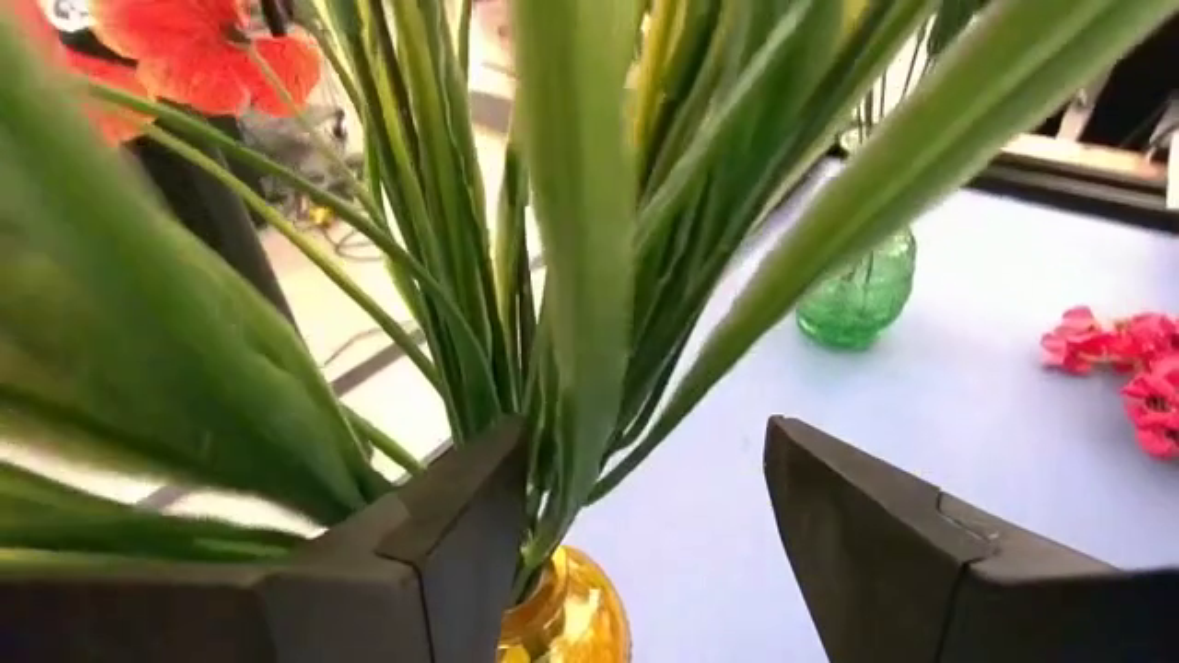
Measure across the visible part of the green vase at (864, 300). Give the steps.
Actual size ≈ 7.5 cm
Edges: (809, 335), (914, 270)
Apparent size = √((914 − 809)² + (335 − 270)²) = 123 px
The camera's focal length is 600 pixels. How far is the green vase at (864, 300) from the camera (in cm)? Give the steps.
Distance from the camera = focal length × actual size ÷ apparent size = 600 × 7.5 ÷ 123 = 36.6 cm
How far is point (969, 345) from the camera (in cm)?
39.7
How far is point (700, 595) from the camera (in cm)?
27.3
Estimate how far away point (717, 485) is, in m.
0.319
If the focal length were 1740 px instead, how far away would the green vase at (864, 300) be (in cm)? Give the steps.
Distance from the camera = focal length × actual size ÷ apparent size = 1740 × 7.5 ÷ 123 = 106.1 cm
